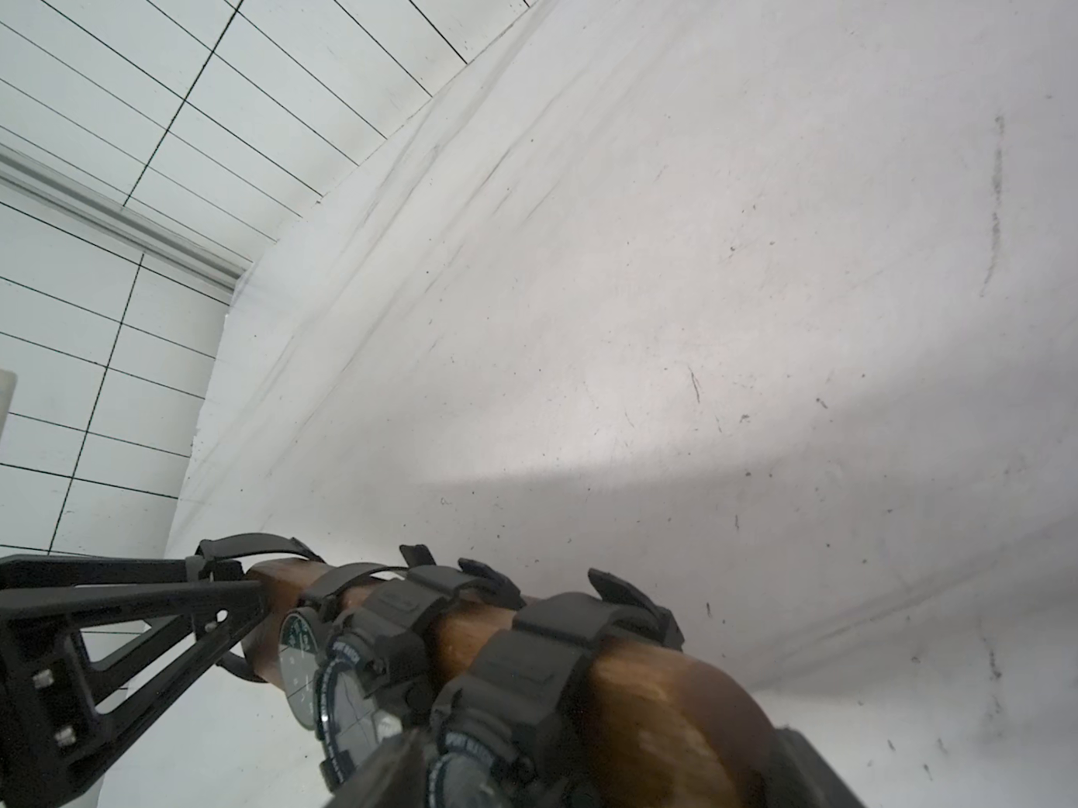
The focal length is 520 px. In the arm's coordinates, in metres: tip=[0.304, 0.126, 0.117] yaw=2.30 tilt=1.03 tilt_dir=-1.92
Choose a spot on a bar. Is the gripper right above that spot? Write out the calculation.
Bar: pixel (672, 765)
Going straight down, the gripper lands at: (622, 757)
Offset right in the image ≈ 0.010 m
Offset up in the image ≈ -0.001 m
Image right, in the arm's axes = (cos(yaw), sin(yaw)) = (cos(2.30), sin(2.30)) = (-0.666, 0.746)
Image up, in the arm's axes = (-sin(yaw), cos(yaw)) = (-0.746, -0.666)
Move = offset right * image right + offset up * image up = 0.010 * (-0.666, 0.746) + (-0.001) * (-0.746, -0.666) = (-0.006, 0.008) m
Goal = tip + move = (0.304, 0.126) + (-0.006, 0.008) = (0.298, 0.134) m
Distance to move = sqrt((-0.006)^2 + 0.008^2) = 0.010 m
Lined up (within 0.02 m)? 0.010 < 0.02, so yes
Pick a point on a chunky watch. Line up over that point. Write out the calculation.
Chunky watch: pixel (505, 804)
Going straight down, the gripper lands at: (622, 757)
Offset right in the image ≈ -0.021 m
Offset up in the image ≈ -0.008 m
Image right, in the arm's axes = (cos(yaw), sin(yaw)) = (cos(2.30), sin(2.30)) = (-0.666, 0.746)
Image up, in the arm's axes = (-sin(yaw), cos(yaw)) = (-0.746, -0.666)
Move = offset right * image right + offset up * image up = -0.021 * (-0.666, 0.746) + (-0.008) * (-0.746, -0.666) = (0.020, -0.010) m
Goal = tip + move = (0.304, 0.126) + (0.020, -0.010) = (0.324, 0.116) m
Distance to move = sqrt(0.020^2 + (-0.010)^2) = 0.022 m
Lined up to begin with (within 0.02 m)? 0.022 >= 0.02, so no
